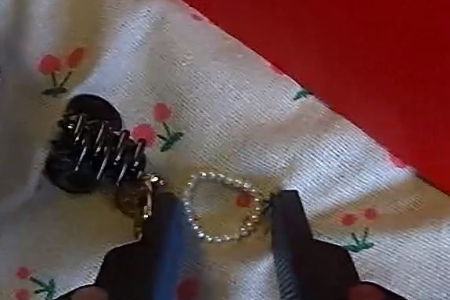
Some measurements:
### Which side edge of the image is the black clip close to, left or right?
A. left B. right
A. left

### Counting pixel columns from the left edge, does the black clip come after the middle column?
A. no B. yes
A. no

